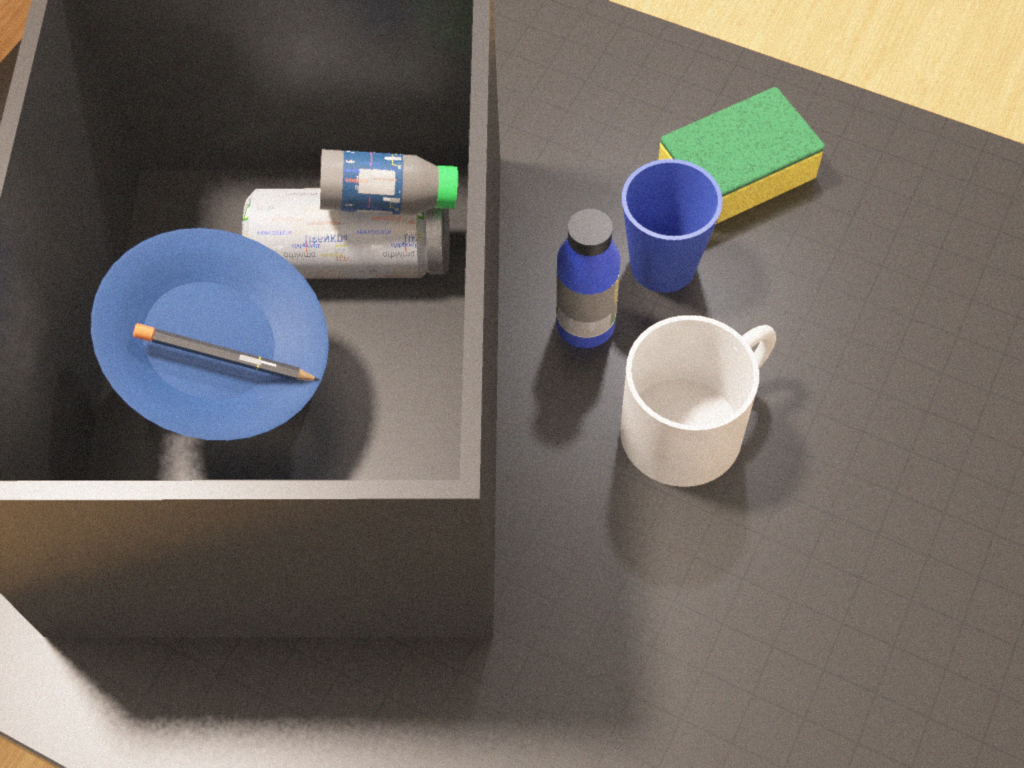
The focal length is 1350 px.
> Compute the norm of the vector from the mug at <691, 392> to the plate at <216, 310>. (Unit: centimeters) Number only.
34.0
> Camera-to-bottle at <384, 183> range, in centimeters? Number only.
94.0
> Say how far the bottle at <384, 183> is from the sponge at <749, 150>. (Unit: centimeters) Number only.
29.1
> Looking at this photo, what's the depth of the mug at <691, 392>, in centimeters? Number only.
97.6
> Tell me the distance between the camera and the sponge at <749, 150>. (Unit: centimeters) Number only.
103.8
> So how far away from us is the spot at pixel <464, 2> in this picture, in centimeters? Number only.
92.6
